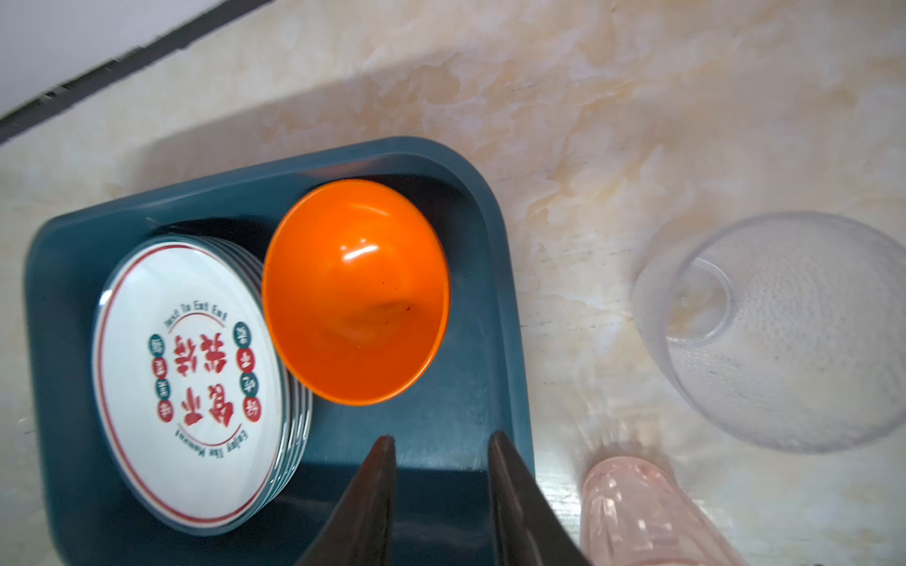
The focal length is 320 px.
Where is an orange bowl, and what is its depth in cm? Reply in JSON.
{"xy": [355, 294], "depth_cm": 20.0}
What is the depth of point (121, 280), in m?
0.247
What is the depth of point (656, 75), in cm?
17.8
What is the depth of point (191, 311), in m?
0.244
